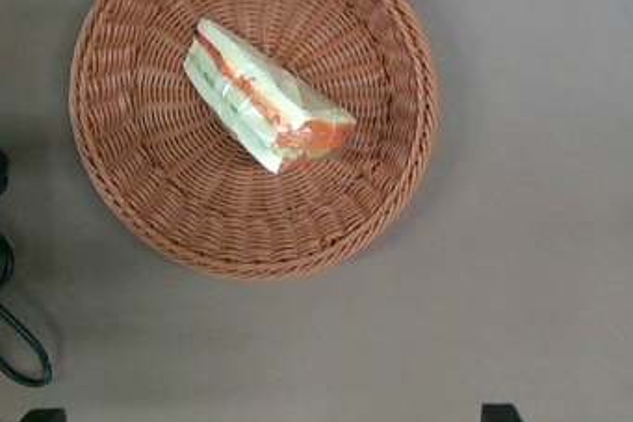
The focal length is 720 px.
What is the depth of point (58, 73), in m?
0.618
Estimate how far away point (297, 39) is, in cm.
60.4
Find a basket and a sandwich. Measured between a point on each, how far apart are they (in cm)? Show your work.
Basket: at (151, 157), depth ~ 61.8 cm
Sandwich: at (264, 93), depth ~ 52.2 cm
Offset across the image ~ 12.3 cm
Depth offset = 61.8 - 52.2 = 9.6 cm
Distance = sqrt(offset across the image**2 + depth offset**2) = sqrt(12.3**2 + 9.6**2) = 15.6 cm
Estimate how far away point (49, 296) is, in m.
0.658
